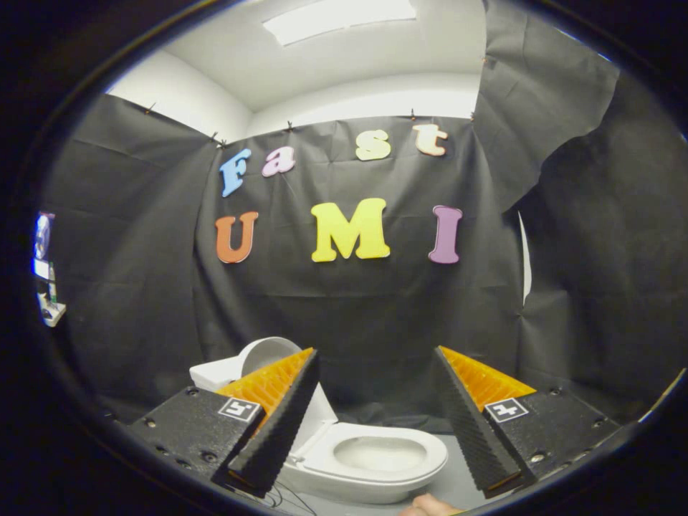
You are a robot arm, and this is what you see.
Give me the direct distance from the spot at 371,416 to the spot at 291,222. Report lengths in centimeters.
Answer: 132 cm
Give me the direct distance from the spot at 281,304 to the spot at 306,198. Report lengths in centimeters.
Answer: 65 cm
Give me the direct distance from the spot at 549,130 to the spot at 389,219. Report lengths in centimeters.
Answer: 84 cm
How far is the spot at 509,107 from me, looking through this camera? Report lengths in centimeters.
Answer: 51 cm
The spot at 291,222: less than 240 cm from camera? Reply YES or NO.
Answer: YES
